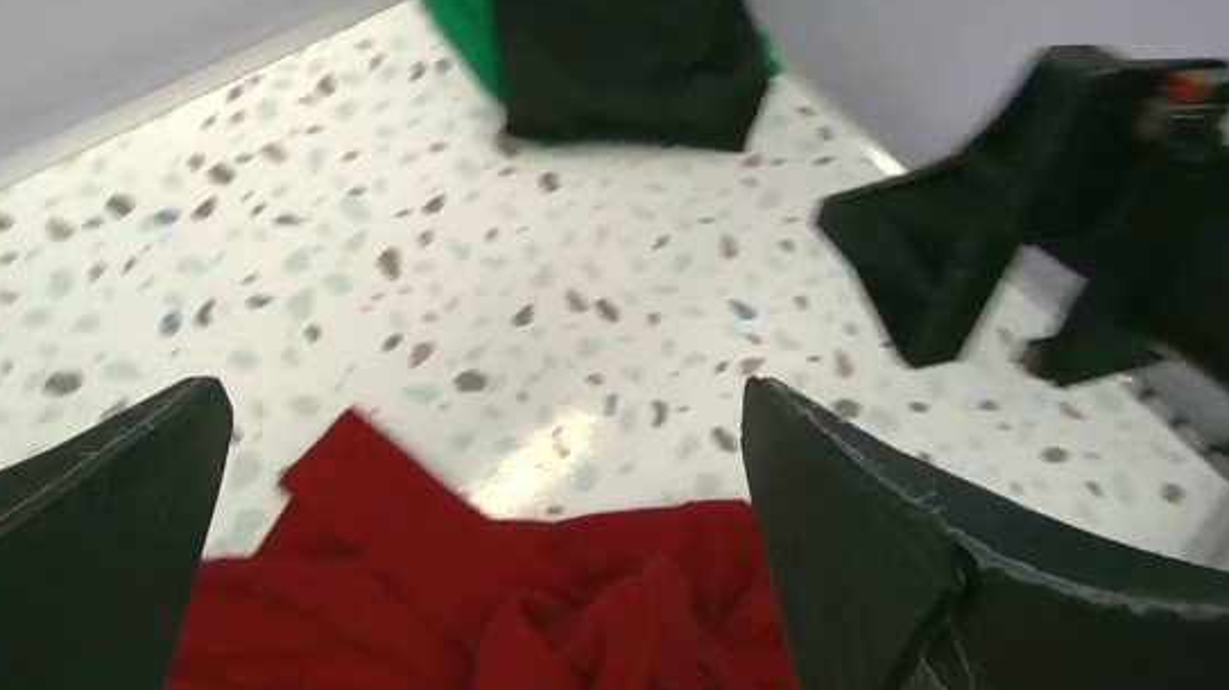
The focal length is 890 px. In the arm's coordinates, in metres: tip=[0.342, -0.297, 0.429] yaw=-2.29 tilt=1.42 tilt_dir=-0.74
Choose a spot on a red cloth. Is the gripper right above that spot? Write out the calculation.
Red cloth: at (404, 636)
Spot straight below the gripper: (391, 685)
Offset right in the image ≈ 0.004 m
Offset up in the image ≈ 0.024 m
Image right, in the arm's axes = (cos(yaw), sin(yaw)) = (cos(-2.29), sin(-2.29)) = (-0.659, -0.752)
Image up, in the arm's axes = (-sin(yaw), cos(yaw)) = (0.752, -0.659)
Move = offset right × image right + offset up × image up = 0.004 × (-0.659, -0.752) + 0.024 × (0.752, -0.659) = (0.015, -0.019) m
New position = tip + move = (0.342, -0.297) + (0.015, -0.019) = (0.357, -0.316) m
Distance to move = √(0.015² + (-0.019)²) = 0.024 m
Lined up (within 0.02 m)? 0.024 ≥ 0.02, so no
